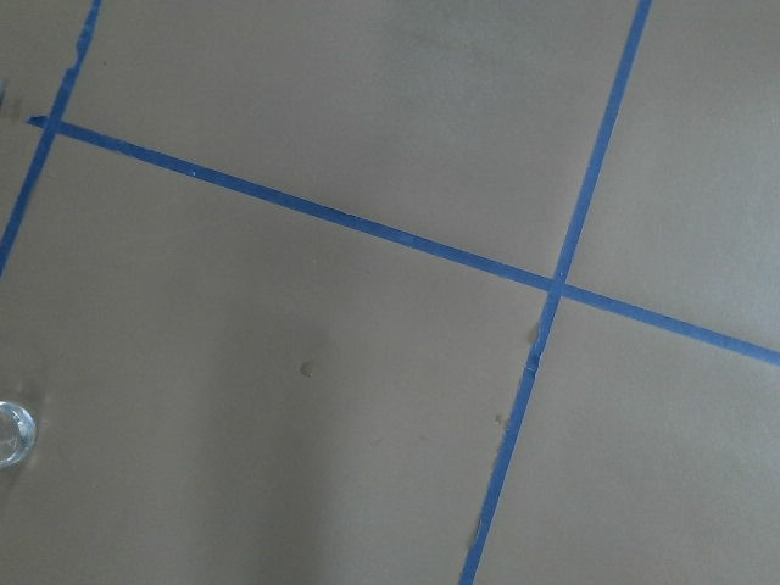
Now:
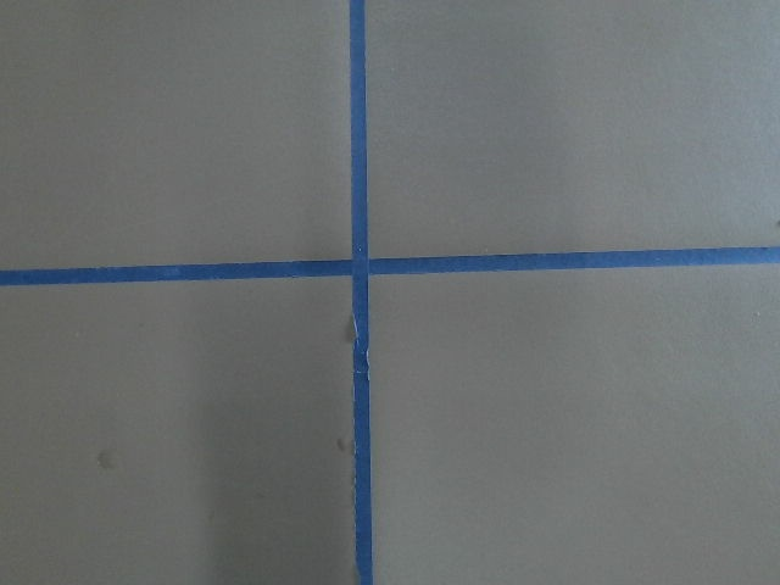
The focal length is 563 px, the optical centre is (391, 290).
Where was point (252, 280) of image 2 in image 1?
[469, 268]
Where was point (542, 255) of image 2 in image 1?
[698, 327]
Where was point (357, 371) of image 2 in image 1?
[528, 367]
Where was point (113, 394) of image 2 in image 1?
[330, 319]
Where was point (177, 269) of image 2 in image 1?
[411, 238]
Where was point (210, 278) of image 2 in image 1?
[436, 254]
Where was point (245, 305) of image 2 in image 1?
[457, 285]
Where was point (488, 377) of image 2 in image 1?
[626, 405]
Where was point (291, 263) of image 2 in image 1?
[504, 265]
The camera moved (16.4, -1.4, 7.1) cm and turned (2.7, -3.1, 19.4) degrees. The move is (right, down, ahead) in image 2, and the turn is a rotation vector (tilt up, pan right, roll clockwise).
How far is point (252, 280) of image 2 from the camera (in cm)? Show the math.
Match in image 1: (469, 268)
Lens distortion: small
Corrected for the turn = (469, 268) rotated by (-2.7, 3.1, -19.4) degrees = (492, 264)
Disparity in x = 492 - 252 = 240 px
Pixels from centre = 492 - 391 = 101 px
Depth = (focal length · move right - pixels from centre · move ahead) / disparity = (563 · 16.4 - 101 · 7.1) / 240 = (9233.2 - 717.1) / 240 = 8516.1 / 240 = 35.5 cm
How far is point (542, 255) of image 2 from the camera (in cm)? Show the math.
Match in image 1: (698, 327)
Lens distortion: small
Corrected for the turn = (698, 327) rotated by (-2.7, 3.1, -19.4) degrees = (737, 242)
Disparity in x = 737 - 542 = 195 px
Pixels from centre = 737 - 391 = 346 px
Depth = (focal length · move right - pixels from centre · move ahead) / disparity = (563 · 16.4 - 346 · 7.1) / 195 = (9233.2 - 2456.6) / 195 = 6776.6 / 195 = 34.8 cm
